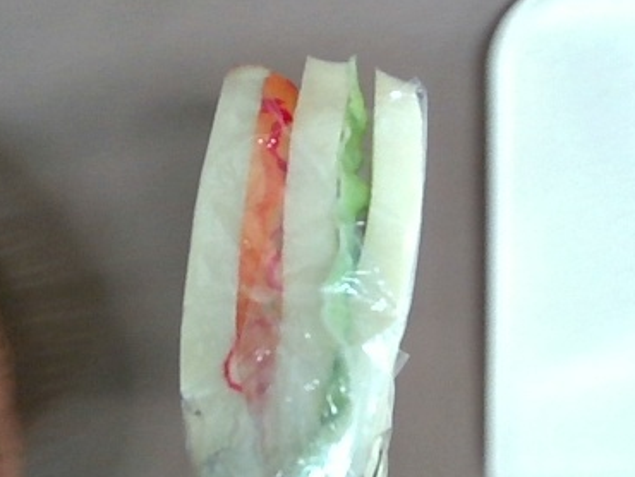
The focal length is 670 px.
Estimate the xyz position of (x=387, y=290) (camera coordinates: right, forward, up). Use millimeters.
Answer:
(13, 122, -10)

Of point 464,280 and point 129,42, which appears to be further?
point 464,280

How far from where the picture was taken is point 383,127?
0.442ft

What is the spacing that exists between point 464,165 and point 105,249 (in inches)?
6.66

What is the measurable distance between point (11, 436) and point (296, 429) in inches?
8.97

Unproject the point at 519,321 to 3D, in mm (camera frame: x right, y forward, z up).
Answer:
(96, 311, -40)

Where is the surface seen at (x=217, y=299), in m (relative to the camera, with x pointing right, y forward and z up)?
(-0.018, 0.124, -0.011)

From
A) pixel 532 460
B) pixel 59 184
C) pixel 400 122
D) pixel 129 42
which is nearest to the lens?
pixel 400 122

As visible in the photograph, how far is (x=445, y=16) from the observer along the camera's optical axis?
267mm

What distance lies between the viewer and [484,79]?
0.27m

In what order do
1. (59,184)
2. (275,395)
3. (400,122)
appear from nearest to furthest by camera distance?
(275,395), (400,122), (59,184)

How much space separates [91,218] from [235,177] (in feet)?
0.65

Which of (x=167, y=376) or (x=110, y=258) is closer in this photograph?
(x=110, y=258)

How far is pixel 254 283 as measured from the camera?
0.403 feet

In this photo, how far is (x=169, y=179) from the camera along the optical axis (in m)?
0.30

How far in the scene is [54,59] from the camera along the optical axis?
0.939ft

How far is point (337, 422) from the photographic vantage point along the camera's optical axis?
0.12 metres

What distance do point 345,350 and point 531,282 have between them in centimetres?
20.8

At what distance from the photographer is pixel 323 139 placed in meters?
0.13

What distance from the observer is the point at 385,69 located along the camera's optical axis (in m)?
0.28

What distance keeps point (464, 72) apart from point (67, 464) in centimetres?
28.9

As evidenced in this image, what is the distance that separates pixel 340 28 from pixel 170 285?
0.14 metres

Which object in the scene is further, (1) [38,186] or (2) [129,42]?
(1) [38,186]
